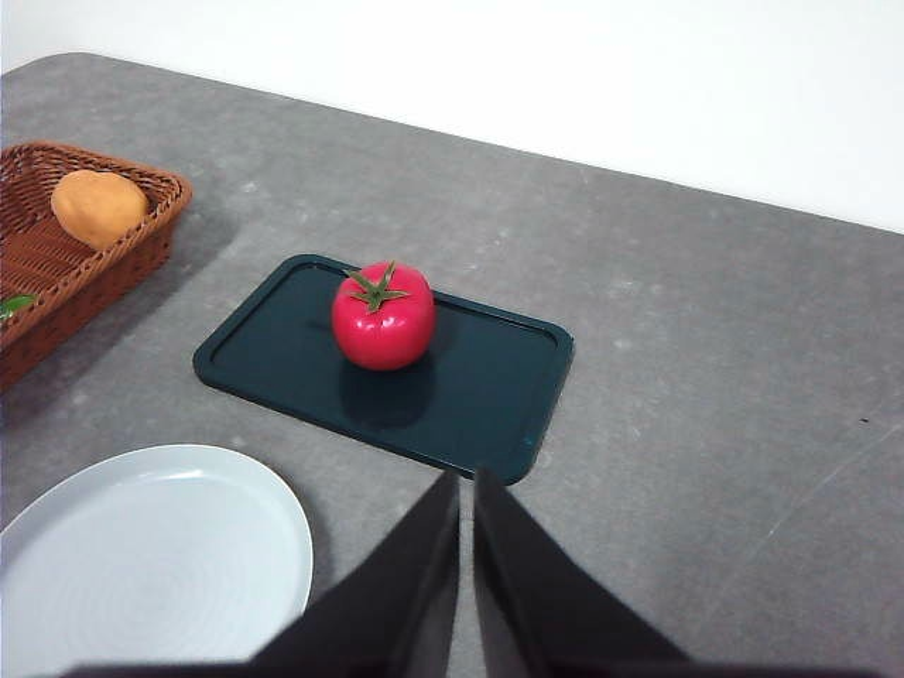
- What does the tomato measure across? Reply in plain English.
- About 7.6 cm.
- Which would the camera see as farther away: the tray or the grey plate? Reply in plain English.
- The tray.
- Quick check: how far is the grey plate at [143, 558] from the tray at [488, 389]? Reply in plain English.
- My estimate is 25.1 cm.
